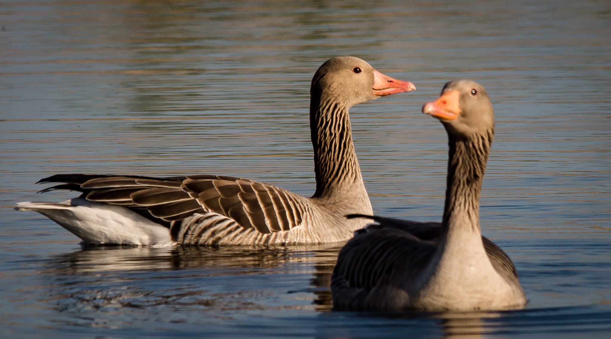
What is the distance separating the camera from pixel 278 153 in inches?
1264

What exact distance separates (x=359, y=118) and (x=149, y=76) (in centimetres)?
1362

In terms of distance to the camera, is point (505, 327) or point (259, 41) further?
point (259, 41)

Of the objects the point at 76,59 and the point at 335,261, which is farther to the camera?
the point at 76,59

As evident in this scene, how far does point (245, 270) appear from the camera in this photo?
19.7 metres

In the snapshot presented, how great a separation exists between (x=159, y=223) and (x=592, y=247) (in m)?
5.09

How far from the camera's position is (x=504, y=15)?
251ft

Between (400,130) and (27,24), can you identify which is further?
(27,24)

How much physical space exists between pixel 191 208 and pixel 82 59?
120ft

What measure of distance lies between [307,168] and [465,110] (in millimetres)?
16162

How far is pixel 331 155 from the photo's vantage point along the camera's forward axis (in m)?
24.8

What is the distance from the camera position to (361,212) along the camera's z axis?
24078mm

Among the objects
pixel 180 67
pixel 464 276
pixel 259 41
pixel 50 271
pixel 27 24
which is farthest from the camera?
pixel 27 24

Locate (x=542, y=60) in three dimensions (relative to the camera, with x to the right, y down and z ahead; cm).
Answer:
(623, -287, 5181)

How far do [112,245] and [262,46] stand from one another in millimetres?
39362

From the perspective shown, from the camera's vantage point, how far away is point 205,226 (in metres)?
22.5

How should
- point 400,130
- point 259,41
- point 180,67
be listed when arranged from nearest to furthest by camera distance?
1. point 400,130
2. point 180,67
3. point 259,41

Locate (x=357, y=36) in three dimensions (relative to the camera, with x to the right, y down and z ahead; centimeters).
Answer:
(163, -416, 6187)

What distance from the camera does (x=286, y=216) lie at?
2253 centimetres

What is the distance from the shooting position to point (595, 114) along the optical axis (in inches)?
1439

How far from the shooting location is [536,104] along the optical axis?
39344mm

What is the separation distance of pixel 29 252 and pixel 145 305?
5.14 metres

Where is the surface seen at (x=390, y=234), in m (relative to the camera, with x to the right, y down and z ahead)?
(0.70, 0.53, 16.23)
